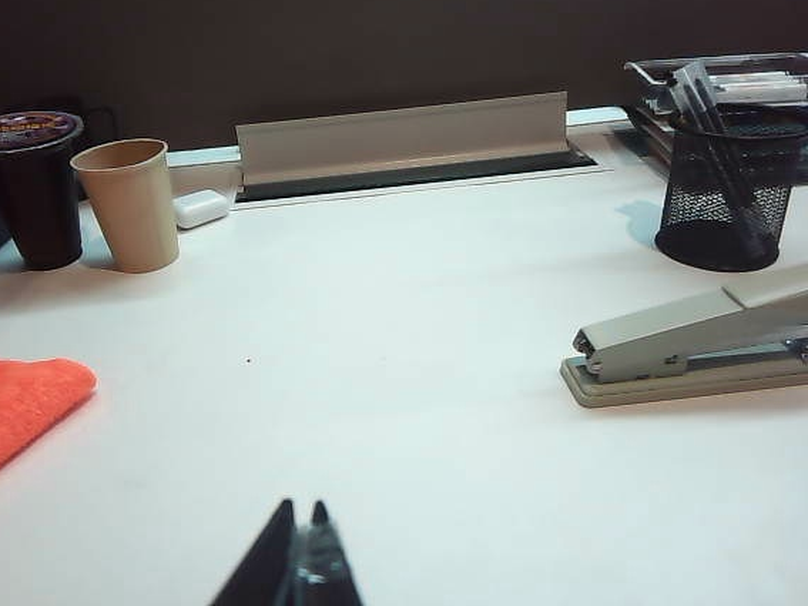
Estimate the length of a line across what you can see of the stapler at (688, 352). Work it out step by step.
True span ≈ 5.3 cm
Edge pixels: (682, 298), (693, 396)
Span in pixels = √((693 − 682)² + (396 − 298)²) = 99 px
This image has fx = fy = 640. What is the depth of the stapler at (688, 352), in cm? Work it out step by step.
Distance = focal length × true span / span in pixels = 640 × 5.3 / 99 = 34.3 cm
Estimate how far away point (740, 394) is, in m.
0.350
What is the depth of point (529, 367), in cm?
38.4
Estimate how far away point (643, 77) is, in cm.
62.4
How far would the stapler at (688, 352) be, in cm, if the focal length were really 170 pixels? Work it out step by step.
Distance = focal length × true span / span in pixels = 170 × 5.3 / 99 = 9.1 cm
